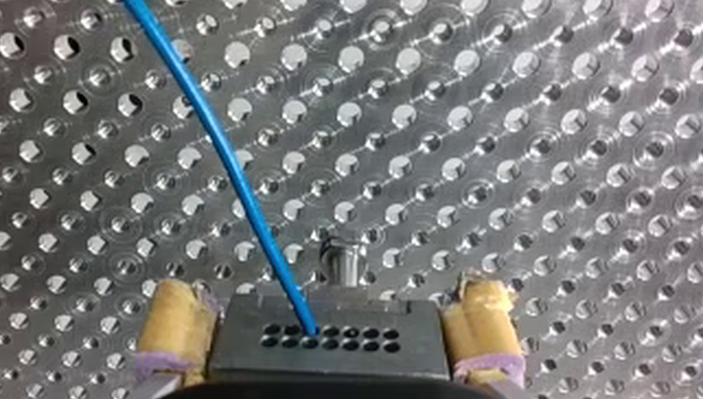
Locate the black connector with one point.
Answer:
(327, 336)

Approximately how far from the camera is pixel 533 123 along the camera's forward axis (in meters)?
0.24

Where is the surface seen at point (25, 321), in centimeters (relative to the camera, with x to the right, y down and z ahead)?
(-14.2, 5.3, 28.1)

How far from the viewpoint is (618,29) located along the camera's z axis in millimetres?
225

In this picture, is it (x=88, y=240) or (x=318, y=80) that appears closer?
(x=318, y=80)

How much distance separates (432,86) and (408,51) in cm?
1.6

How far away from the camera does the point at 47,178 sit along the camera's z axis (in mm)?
250

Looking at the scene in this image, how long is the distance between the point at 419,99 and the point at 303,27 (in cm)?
4.8

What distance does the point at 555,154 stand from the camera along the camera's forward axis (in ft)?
0.80

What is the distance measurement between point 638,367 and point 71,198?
9.64 inches

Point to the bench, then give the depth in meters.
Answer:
[598, 95], 0.235 meters

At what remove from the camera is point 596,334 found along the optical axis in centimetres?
27.9

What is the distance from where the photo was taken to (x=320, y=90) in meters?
0.23

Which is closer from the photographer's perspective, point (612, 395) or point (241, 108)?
point (241, 108)

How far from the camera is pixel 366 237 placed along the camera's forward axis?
0.859ft

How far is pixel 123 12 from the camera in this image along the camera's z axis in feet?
0.73

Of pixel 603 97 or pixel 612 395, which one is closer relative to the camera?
pixel 603 97

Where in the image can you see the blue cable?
(193, 95)

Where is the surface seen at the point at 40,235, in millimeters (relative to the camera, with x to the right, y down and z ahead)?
(-125, 15, 261)
